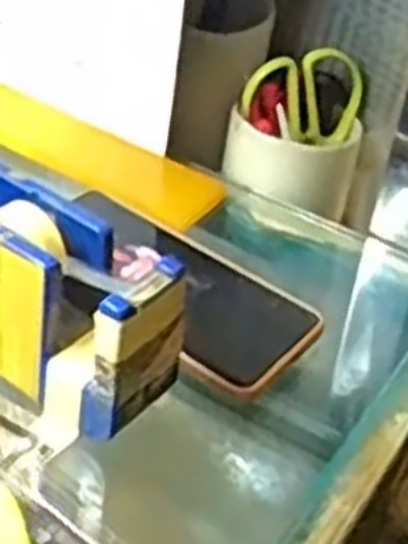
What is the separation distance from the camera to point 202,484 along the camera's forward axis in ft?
2.208

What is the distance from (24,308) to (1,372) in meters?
0.047

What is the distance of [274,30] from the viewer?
68.8cm

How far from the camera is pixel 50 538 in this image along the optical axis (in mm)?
411

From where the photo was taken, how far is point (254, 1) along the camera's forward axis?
2.260ft

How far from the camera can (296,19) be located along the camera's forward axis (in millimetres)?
679

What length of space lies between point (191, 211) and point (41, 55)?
0.480ft

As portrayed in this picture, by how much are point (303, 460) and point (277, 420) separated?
3.8 centimetres

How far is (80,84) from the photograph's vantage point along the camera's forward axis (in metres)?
0.649

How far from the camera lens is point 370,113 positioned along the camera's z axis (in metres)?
0.654

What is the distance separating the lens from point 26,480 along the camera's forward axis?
433 millimetres

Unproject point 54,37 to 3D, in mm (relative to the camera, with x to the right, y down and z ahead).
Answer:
(-97, -153, 645)

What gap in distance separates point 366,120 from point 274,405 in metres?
0.210

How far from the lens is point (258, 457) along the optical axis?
0.686 metres

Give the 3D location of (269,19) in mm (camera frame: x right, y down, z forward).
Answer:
(45, -172, 678)

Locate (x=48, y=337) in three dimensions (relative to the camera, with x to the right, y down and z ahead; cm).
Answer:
(-6.9, 2.9, 44.5)
